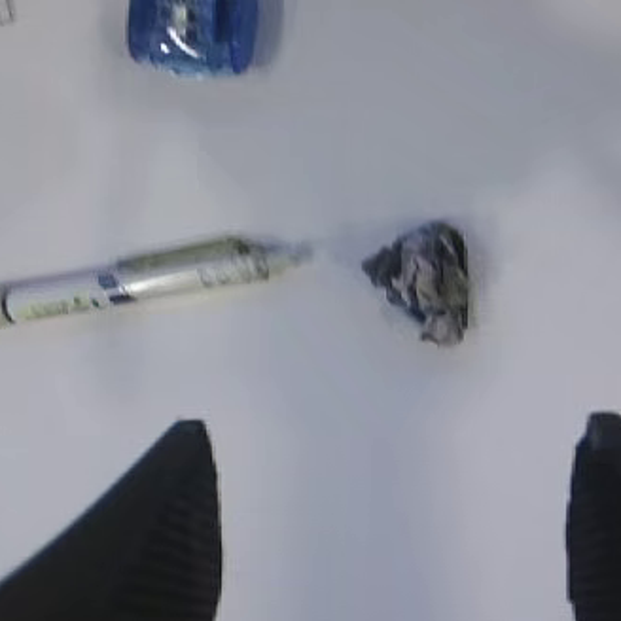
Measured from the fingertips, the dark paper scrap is 144 millimeters away.
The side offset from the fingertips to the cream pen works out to 91 millimeters left.
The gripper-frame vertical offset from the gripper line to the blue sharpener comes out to 24 millimeters up.
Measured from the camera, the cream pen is 292 millimeters away.
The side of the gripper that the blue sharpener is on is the left.
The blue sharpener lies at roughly 275 millimeters from the camera.
